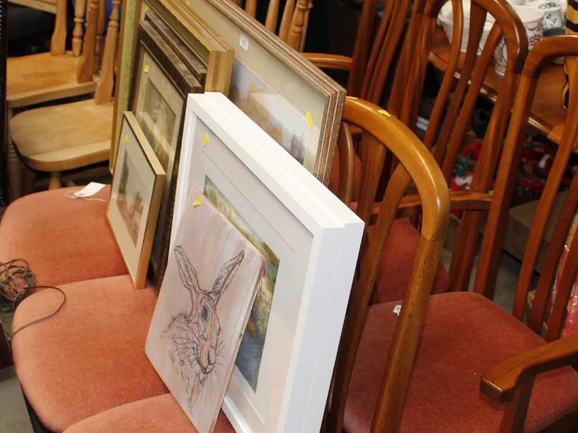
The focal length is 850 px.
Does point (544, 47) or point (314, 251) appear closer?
point (314, 251)

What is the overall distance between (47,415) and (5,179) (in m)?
1.16

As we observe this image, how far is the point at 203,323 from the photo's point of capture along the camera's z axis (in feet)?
4.46

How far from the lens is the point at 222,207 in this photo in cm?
136

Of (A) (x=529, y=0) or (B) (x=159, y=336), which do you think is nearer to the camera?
(B) (x=159, y=336)

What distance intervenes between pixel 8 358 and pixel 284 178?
3.01 ft

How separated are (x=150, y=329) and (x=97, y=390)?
0.47 feet

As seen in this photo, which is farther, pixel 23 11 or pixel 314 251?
pixel 23 11

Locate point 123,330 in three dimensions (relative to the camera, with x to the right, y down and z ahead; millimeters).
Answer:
(-320, 222, 1646)

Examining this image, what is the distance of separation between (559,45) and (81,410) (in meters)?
1.05

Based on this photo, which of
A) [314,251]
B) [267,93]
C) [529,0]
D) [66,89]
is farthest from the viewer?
[66,89]

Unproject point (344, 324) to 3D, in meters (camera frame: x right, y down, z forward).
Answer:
(0.08, 0.16, 1.26)

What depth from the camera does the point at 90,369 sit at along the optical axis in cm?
155

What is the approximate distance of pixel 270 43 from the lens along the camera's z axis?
141 centimetres

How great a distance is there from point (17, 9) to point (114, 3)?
1.13 m

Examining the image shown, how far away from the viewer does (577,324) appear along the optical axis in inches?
77.1

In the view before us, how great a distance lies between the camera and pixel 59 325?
1.65 metres

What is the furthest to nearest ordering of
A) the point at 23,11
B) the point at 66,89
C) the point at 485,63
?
the point at 23,11
the point at 66,89
the point at 485,63

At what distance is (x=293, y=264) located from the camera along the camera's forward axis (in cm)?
115

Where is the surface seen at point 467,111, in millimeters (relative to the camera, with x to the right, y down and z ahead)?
(380, -222, 1808)

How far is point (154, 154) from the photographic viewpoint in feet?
5.75

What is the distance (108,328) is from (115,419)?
0.28 metres

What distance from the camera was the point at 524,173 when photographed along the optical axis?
2745 mm
